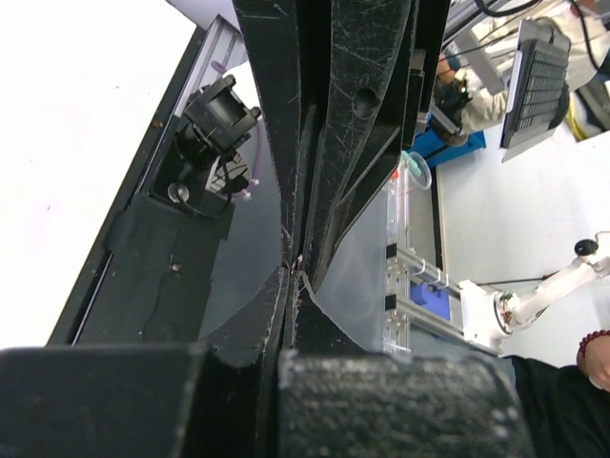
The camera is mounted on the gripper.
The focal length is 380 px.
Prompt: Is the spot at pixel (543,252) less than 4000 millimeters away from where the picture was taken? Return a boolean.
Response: True

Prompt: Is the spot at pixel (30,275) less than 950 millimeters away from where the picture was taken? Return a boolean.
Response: True

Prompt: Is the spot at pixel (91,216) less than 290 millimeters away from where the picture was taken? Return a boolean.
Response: False

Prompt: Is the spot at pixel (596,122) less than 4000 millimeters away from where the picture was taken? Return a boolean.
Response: True

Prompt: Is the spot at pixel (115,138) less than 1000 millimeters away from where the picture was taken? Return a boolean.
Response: True

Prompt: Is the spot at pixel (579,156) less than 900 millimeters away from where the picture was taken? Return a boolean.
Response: False

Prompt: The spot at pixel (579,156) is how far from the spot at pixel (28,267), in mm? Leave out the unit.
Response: 2531

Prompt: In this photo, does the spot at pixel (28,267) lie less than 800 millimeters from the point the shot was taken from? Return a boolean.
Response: True

